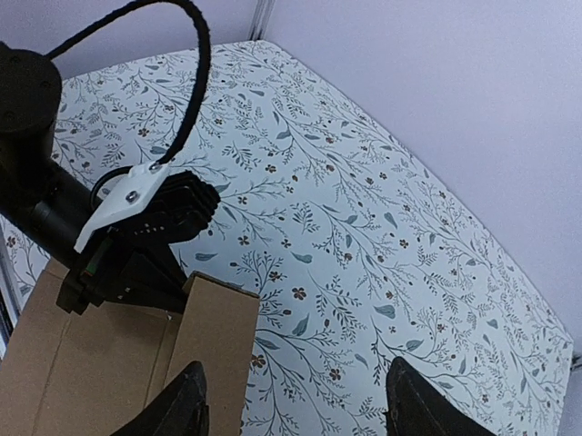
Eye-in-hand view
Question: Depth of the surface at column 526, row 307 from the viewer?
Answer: Roughly 18.8 inches from the viewpoint.

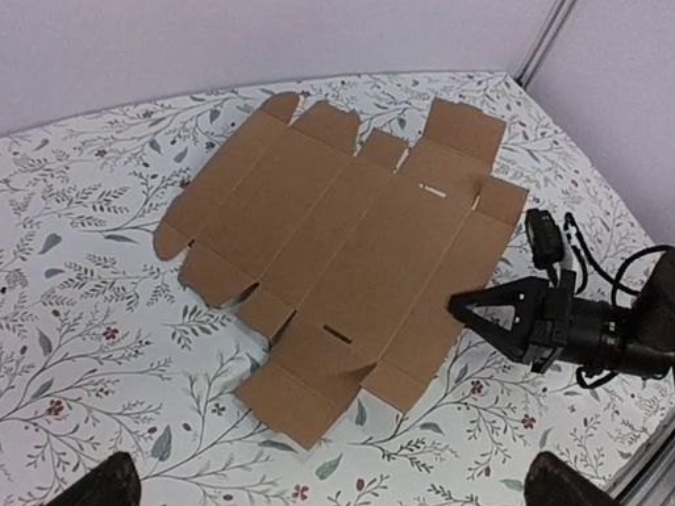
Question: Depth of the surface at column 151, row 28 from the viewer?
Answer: Roughly 19.4 inches from the viewpoint.

